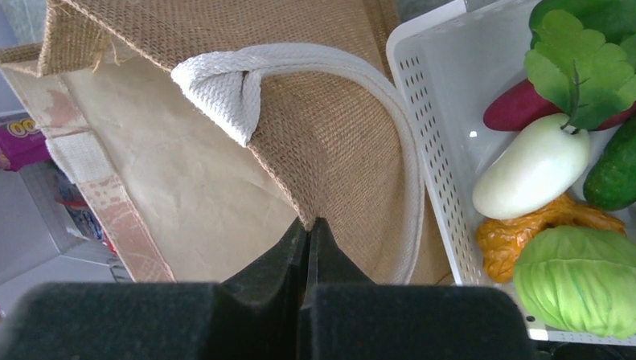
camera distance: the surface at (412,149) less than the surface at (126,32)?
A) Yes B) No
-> B
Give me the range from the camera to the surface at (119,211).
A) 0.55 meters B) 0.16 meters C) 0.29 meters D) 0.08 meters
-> C
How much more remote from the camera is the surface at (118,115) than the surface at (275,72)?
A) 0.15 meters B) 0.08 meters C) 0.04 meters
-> A
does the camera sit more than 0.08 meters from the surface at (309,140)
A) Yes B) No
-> A
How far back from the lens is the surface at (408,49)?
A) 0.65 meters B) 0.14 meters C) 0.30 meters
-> C
